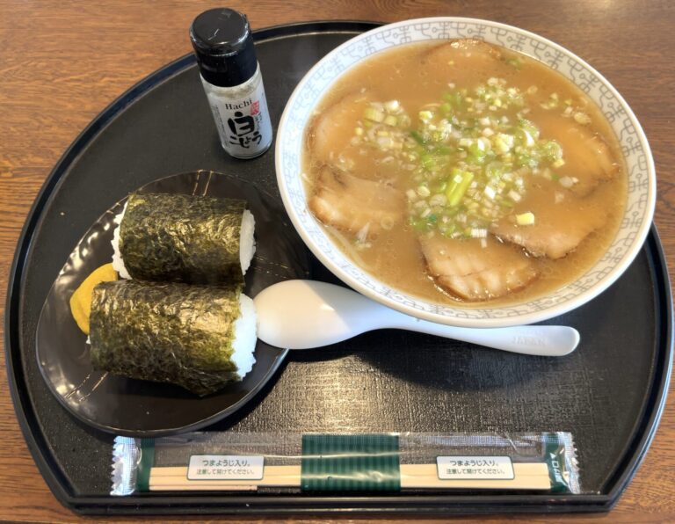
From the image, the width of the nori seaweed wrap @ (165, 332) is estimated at 51 millimetres.
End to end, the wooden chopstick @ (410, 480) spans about 194 millimetres.
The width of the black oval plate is 156 millimetres.
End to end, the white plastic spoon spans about 170 millimetres.
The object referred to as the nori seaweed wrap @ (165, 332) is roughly 85 millimetres long.
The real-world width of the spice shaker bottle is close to 32 millimetres.
